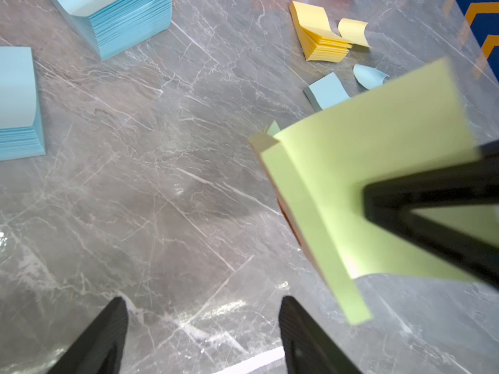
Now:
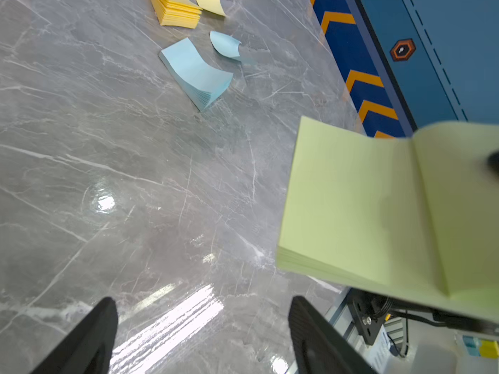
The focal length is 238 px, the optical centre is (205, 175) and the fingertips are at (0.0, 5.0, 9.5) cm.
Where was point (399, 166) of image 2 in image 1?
out of view
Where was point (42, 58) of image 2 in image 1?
[210, 93]
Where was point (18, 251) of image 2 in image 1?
[182, 267]
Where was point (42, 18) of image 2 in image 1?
[213, 59]
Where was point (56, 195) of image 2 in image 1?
[213, 220]
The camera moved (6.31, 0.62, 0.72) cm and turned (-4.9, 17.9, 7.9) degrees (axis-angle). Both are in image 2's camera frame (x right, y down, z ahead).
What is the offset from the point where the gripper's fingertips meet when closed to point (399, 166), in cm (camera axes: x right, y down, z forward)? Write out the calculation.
Match in image 1: out of view, so can't triangulate
Depth ~ 11.3 cm
Right of the camera = (x - centre x) * depth / focal length = (399 - 205) * 11.3 / 238 = 9.2 cm
Down from the camera = (y - centre y) * depth / focal length = (166 - 175) * 11.3 / 238 = -0.4 cm
Offset = (right, down, depth) - fingertips = (9.2, -0.4, 11.3) - (0.0, 5.0, 9.5) = (9.2, -5.4, 1.8) cm
If I closed now, would that point be between the fingertips? no
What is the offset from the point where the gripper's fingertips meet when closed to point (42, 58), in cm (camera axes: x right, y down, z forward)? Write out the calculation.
Match in image 1: (210, 93)
Lens distortion: small
With the camera's turn undone = (210, 93) rotated by (4.9, -17.9, -7.9) degrees = (118, 70)
Shift in x = 118 - 42 = 76 px
Pixels from centre = 118 - 205 = -87 px
Depth = (focal length * move right - pixels from centre * move ahead) / shift = (238 * 6.31 - (-87) * 0.72) / 76 = (1501.78 - (-62.64)) / 76 = 1564.42 / 76 = 20.6 cm
Right of the camera ~ -14.1 cm
Down from the camera ~ -9.5 cm
Offset = (right, down, depth) - fingertips = (-14.1, -9.5, 20.6) - (0.0, 5.0, 9.5) = (-14.1, -14.5, 11.1) cm
If I closed now, would that point be between the fingertips? no
